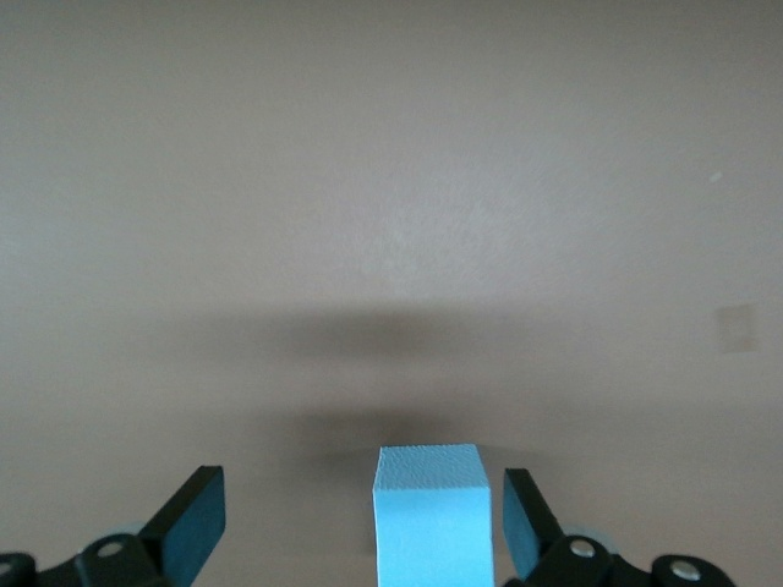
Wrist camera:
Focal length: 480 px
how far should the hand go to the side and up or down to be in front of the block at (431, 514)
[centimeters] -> right 3 centimeters; down 5 centimeters
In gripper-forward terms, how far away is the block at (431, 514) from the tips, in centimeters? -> 7 centimeters
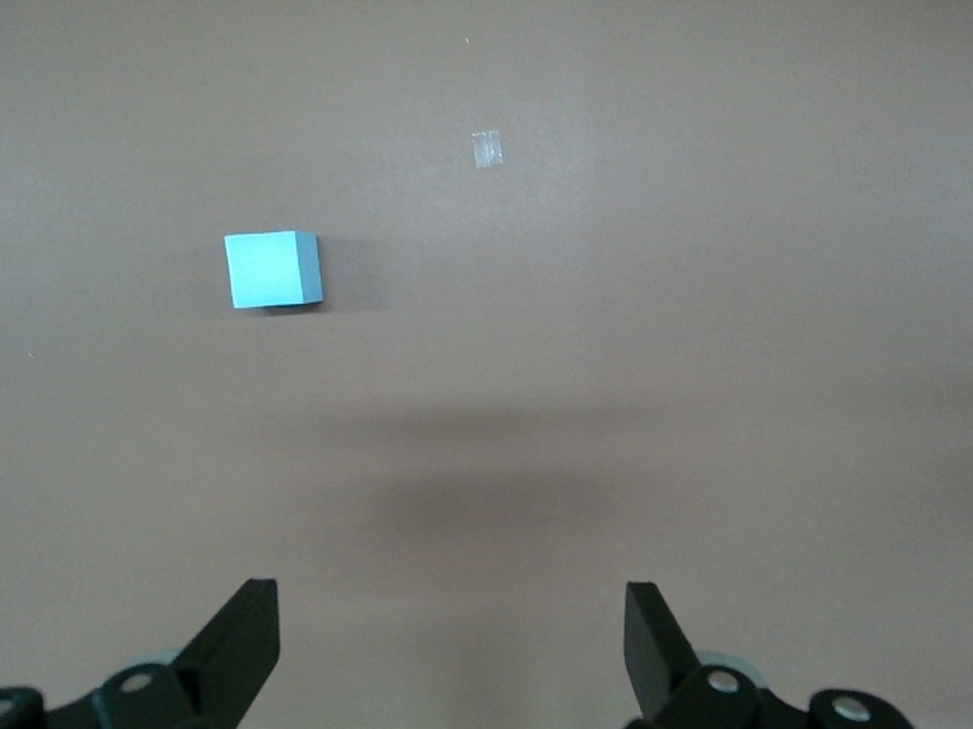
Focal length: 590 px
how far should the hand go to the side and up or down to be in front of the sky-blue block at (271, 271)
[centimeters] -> left 18 centimeters; up 12 centimeters
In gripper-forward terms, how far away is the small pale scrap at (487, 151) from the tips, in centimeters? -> 38 centimeters
